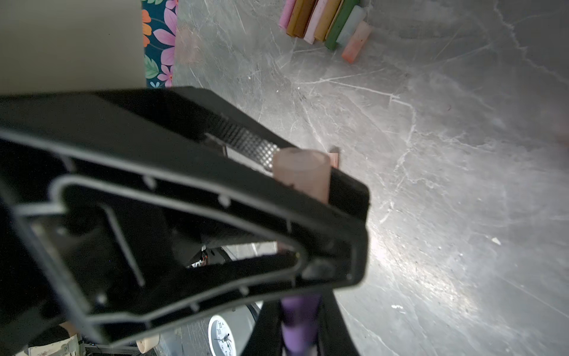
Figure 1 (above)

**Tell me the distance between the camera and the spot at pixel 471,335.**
Approximately 18.2 cm.

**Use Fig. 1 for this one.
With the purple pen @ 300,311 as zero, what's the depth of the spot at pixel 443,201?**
Approximately 12.6 cm.

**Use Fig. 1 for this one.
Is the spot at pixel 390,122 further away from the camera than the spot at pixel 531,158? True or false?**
True.

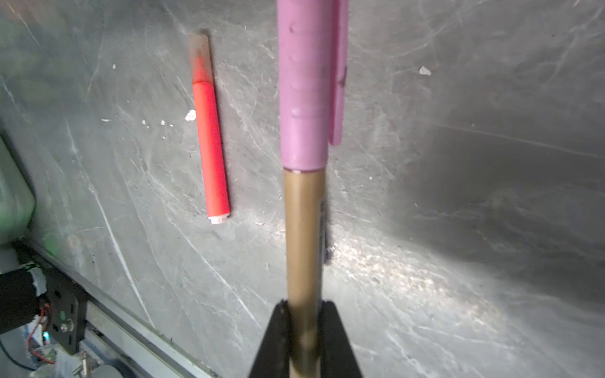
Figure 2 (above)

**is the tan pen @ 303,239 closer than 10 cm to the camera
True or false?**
True.

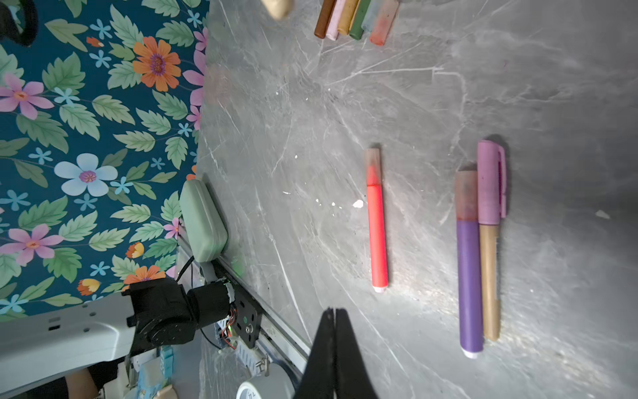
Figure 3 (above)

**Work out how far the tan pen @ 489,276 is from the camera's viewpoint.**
Approximately 16.5 cm.

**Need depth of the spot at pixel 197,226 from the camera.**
Approximately 43.5 cm.

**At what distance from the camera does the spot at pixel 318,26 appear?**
Approximately 27.1 cm.

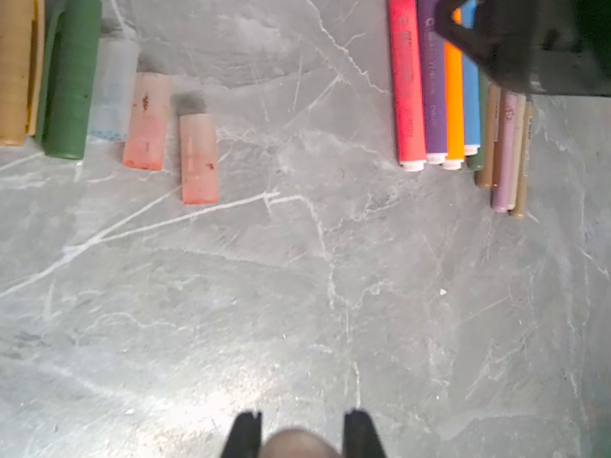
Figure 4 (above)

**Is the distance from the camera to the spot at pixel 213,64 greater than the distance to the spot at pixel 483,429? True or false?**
False.

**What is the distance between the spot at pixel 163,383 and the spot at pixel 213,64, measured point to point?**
Approximately 13.1 cm.

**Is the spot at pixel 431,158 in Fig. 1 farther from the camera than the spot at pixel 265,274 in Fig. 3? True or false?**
False.

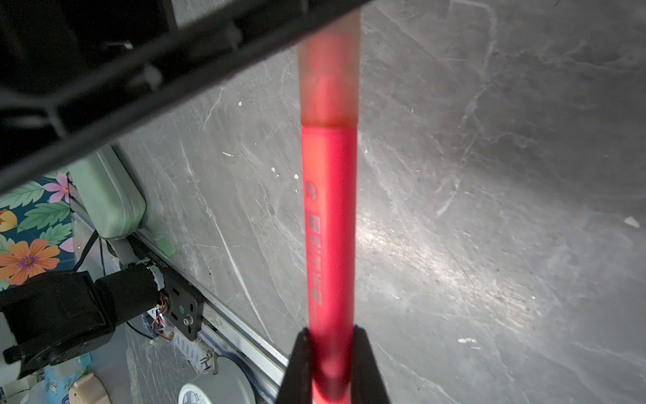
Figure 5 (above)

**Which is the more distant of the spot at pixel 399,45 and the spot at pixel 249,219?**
The spot at pixel 249,219.

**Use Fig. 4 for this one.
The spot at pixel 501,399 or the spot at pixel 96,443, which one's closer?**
The spot at pixel 96,443.

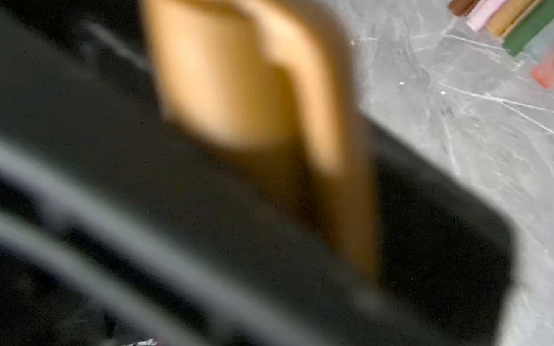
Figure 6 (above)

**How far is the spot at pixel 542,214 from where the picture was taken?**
Approximately 26.2 cm.

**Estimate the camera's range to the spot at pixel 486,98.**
Approximately 29.2 cm.

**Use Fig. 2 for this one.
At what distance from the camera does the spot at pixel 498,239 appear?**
Approximately 13.8 cm.

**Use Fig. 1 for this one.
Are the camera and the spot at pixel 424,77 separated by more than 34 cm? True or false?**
False.

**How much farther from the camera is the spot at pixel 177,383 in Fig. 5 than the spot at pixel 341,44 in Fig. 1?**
19.9 cm.

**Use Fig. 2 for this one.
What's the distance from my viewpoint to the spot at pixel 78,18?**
Approximately 29.0 cm.

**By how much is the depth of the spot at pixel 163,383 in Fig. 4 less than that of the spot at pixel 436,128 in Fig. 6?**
9.2 cm.

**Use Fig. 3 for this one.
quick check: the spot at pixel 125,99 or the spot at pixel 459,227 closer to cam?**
The spot at pixel 459,227.

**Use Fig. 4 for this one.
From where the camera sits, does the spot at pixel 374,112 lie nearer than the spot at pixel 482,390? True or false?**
True.

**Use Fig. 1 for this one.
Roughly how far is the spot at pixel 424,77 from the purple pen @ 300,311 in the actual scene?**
Approximately 21.5 cm.

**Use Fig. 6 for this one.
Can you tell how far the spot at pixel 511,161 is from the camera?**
Approximately 27.8 cm.

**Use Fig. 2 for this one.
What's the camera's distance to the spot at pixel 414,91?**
Approximately 14.6 cm.

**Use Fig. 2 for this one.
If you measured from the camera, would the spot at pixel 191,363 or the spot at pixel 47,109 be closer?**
The spot at pixel 191,363.

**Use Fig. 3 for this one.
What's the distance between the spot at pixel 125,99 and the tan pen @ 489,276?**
Approximately 71.1 cm.

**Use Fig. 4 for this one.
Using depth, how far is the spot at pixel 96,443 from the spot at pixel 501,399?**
Approximately 28.8 cm.

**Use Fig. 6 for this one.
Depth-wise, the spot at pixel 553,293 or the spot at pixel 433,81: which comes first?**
The spot at pixel 553,293.

